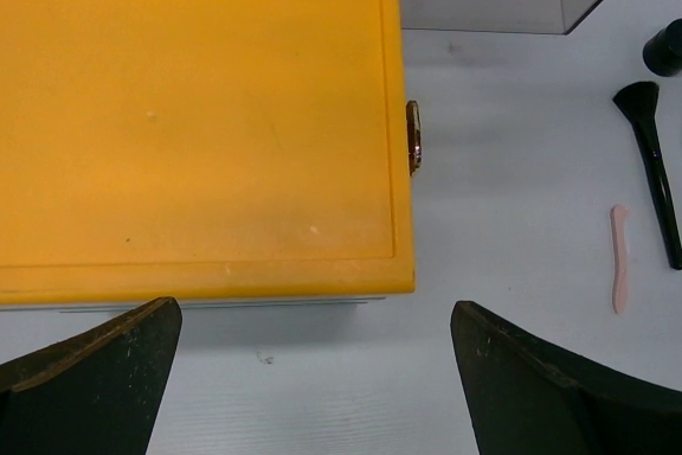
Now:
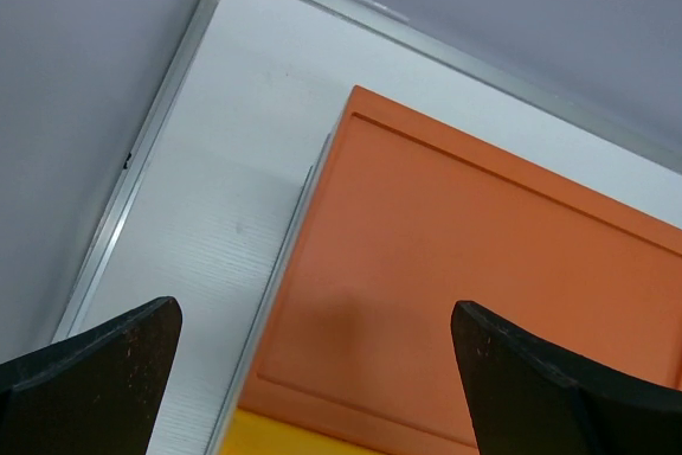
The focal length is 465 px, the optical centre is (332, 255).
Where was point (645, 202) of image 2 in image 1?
out of view
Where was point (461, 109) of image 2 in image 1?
out of view
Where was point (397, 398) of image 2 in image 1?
out of view
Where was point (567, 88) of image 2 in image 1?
out of view
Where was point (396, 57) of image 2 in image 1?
out of view
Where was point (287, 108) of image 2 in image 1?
out of view
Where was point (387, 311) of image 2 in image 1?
out of view
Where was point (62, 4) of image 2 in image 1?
out of view
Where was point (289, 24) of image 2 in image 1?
out of view
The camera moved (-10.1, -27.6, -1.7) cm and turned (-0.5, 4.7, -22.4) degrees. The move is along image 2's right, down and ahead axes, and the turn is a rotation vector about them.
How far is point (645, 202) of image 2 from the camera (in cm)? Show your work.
Same point in image 1: out of view, so can't triangulate
Depth by eye ≈ 52.9 cm
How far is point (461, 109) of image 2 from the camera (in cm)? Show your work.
Same point in image 1: out of view, so can't triangulate
Depth by eye ≈ 49.9 cm
